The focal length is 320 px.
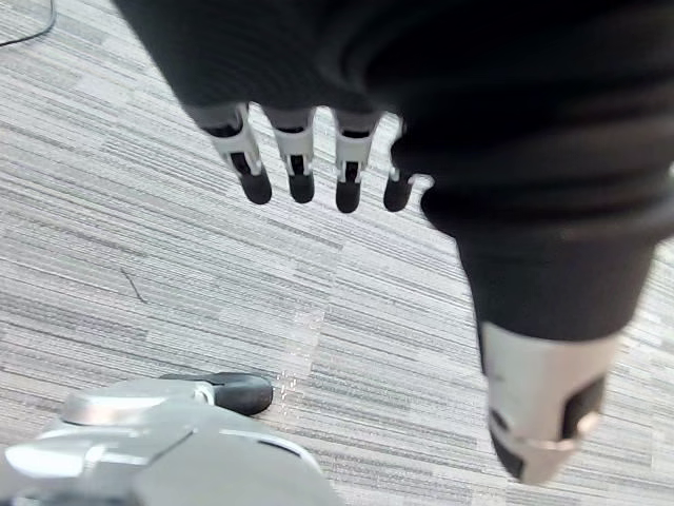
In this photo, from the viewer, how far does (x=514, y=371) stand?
2.97 inches

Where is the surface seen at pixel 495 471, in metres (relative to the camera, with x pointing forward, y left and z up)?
(0.633, -0.298, -0.415)

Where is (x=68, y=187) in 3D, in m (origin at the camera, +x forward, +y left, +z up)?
(0.524, 0.457, 0.125)

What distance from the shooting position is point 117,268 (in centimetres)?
52.0

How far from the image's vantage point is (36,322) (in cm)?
48.1

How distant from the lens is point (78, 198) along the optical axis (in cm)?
52.5

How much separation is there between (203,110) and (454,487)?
73.4 cm

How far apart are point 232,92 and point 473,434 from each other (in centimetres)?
73.1

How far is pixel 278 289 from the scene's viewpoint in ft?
1.909

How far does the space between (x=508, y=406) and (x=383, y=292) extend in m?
0.555

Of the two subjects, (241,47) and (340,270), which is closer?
(241,47)

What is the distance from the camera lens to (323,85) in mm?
71

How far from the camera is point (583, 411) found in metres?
0.079

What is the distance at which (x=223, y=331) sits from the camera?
1.785ft

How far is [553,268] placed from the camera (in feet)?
0.172

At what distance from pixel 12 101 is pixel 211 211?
371 mm

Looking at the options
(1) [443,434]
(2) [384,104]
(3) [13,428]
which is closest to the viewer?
(2) [384,104]

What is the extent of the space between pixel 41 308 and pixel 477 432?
792 millimetres

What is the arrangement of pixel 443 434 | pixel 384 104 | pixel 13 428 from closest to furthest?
1. pixel 384 104
2. pixel 13 428
3. pixel 443 434

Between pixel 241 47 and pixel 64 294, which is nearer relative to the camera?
pixel 241 47

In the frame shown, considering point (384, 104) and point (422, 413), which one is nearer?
point (384, 104)

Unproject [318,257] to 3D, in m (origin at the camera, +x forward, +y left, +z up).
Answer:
(0.614, 0.053, 0.010)

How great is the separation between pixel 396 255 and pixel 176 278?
413 mm
